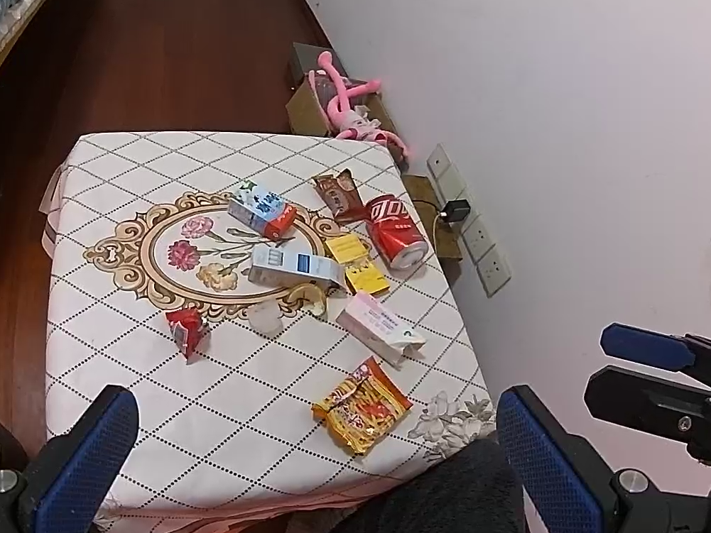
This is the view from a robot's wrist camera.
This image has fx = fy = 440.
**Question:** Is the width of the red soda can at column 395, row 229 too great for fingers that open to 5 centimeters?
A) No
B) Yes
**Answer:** B

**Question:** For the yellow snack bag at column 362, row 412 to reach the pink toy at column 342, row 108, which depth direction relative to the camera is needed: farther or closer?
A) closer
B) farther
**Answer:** B

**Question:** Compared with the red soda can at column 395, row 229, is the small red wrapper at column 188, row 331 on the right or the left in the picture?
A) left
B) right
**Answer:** A

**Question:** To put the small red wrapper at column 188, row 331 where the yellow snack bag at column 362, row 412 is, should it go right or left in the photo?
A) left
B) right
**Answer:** B

